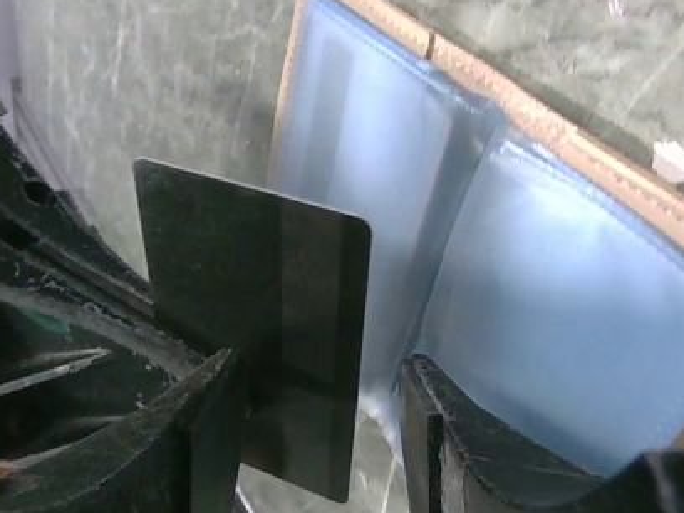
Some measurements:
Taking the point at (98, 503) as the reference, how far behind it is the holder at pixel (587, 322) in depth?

5.6 centimetres

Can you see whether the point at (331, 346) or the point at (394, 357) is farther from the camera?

the point at (394, 357)

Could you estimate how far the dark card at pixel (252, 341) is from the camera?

15.0 centimetres

